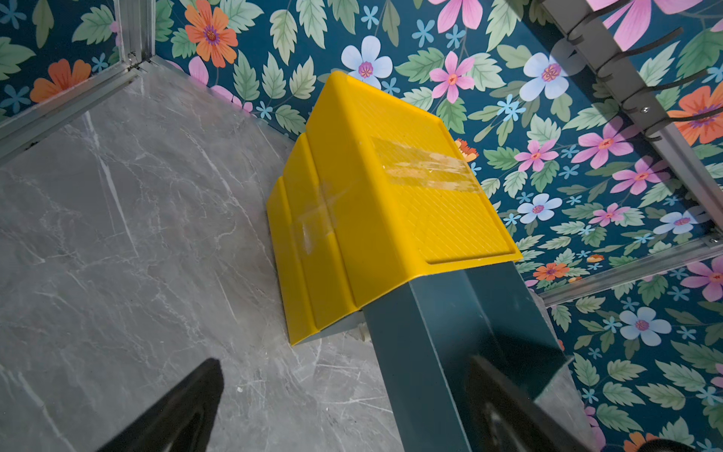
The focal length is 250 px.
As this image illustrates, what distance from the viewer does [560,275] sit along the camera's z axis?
2.502 feet

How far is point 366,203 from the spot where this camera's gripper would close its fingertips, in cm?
12.9

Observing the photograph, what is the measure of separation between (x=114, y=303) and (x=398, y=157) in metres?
0.308

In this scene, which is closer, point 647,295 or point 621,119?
point 621,119

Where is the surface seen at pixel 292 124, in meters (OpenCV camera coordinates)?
(-0.117, -0.199, 0.520)

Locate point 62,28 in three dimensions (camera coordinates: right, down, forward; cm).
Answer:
(-37.3, -24.4, 32.8)

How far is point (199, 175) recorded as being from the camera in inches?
14.58

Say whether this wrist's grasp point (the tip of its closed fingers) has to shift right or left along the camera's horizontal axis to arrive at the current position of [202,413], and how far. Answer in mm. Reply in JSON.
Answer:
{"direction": "left", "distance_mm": 48}

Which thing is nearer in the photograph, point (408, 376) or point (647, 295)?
point (408, 376)

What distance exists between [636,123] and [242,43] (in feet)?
2.224

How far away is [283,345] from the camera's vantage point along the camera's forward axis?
1.038 feet

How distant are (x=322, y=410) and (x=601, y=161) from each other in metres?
0.661

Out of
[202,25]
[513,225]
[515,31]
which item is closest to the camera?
[515,31]

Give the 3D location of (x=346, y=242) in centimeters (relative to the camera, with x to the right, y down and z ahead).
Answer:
(-0.3, 1.2, 22.4)

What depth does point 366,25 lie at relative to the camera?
15.47 inches

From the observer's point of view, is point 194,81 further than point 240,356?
Yes

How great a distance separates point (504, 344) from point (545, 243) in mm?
533

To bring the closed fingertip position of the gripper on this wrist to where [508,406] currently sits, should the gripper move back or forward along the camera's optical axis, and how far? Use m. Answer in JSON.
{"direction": "back", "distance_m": 0.023}

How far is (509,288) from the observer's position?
0.282 m

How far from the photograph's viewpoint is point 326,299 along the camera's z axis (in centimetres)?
24.6

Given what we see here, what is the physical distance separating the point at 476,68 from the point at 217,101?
453 mm

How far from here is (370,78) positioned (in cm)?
44.7

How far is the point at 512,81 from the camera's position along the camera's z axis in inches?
16.71

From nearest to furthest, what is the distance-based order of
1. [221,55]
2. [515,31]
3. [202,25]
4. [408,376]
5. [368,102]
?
1. [408,376]
2. [368,102]
3. [515,31]
4. [202,25]
5. [221,55]

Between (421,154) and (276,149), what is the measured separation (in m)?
0.324

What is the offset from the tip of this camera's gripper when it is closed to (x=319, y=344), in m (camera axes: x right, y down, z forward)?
(-0.041, 0.097, 0.246)

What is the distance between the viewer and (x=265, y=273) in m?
0.350
